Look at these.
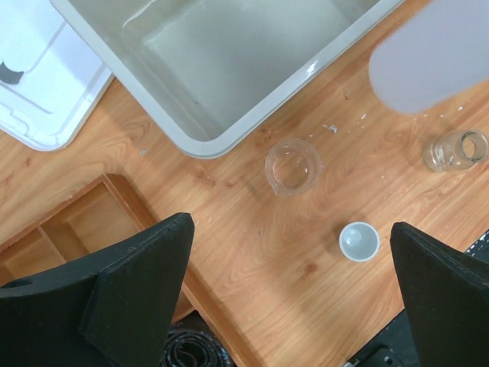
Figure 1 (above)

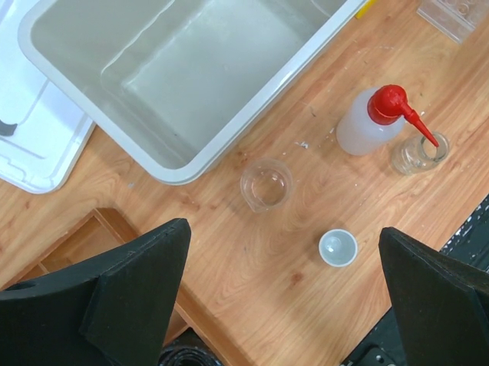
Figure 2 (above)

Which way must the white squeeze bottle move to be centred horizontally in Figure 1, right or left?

left

